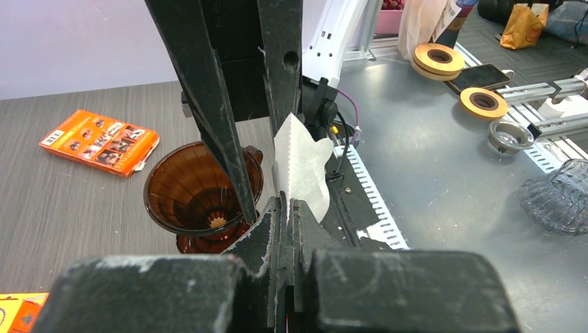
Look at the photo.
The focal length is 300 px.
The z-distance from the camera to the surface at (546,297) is 0.425 m.
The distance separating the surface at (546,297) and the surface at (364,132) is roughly 0.388 m.
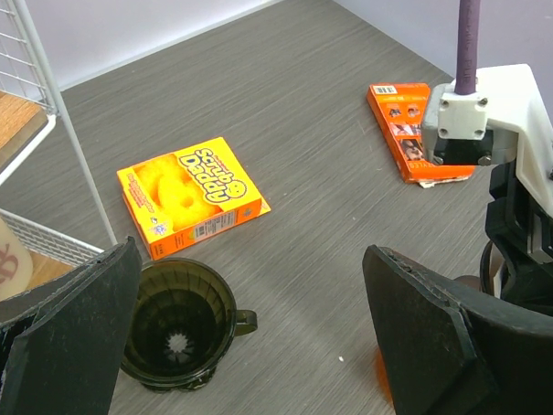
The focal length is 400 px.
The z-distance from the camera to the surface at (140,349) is 0.342 m.
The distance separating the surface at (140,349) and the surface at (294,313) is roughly 0.161 m.
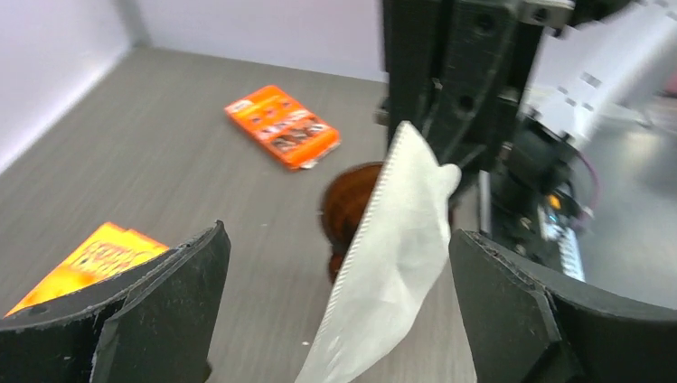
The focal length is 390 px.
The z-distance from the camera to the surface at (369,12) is 0.692 m.
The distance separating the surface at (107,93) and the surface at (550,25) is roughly 0.770 m.
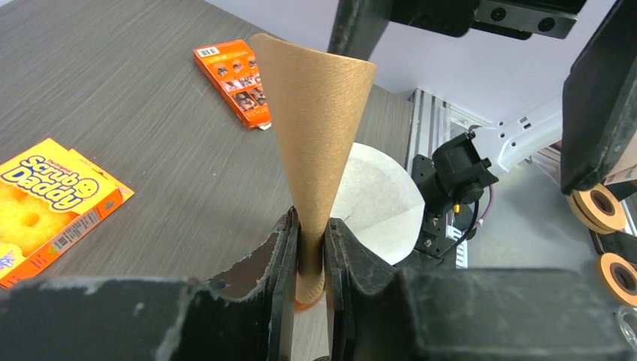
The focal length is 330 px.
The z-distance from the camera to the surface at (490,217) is 0.614 m.
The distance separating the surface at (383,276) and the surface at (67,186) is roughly 0.405 m.
